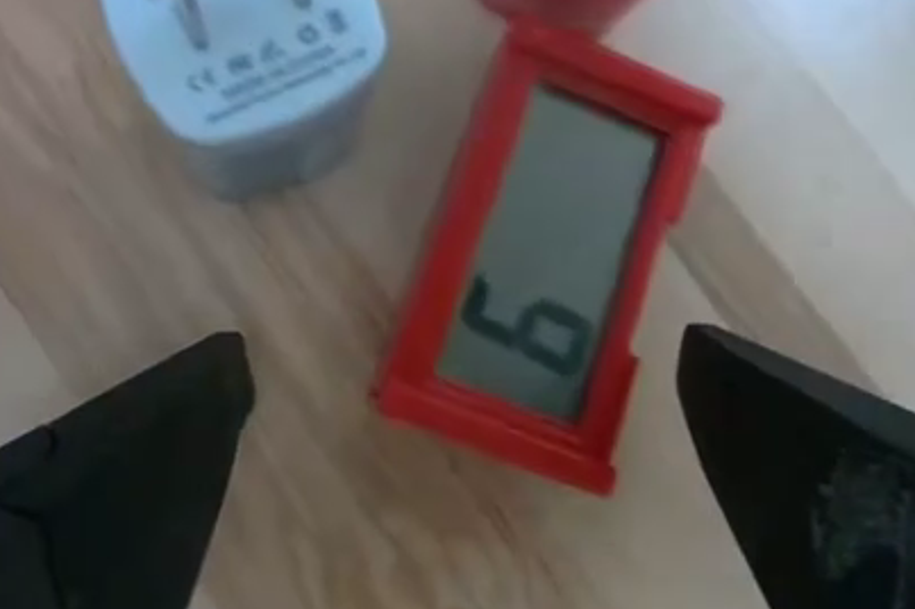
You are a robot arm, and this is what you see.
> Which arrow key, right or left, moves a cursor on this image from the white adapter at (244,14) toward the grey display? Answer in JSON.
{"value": "right"}
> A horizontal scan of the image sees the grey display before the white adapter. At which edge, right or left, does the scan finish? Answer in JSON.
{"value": "left"}
